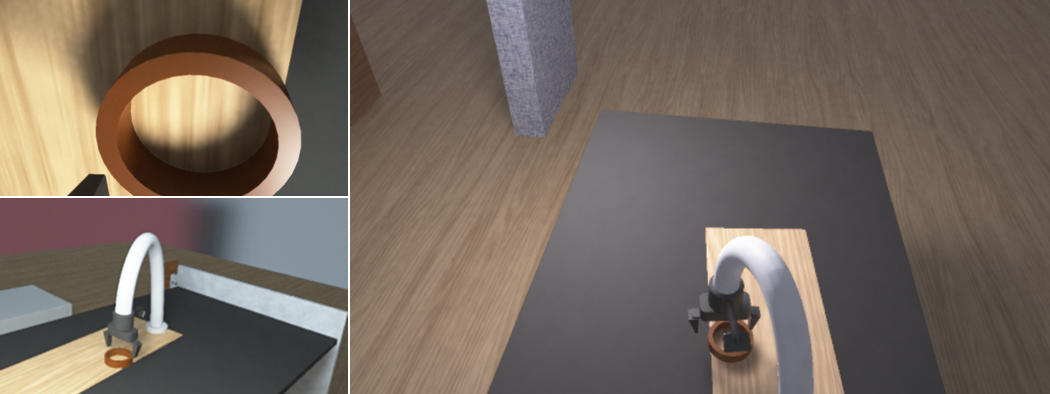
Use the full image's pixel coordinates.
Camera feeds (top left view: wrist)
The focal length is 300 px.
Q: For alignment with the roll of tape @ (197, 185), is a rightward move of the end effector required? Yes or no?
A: no
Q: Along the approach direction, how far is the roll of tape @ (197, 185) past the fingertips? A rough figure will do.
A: 3 centimetres.
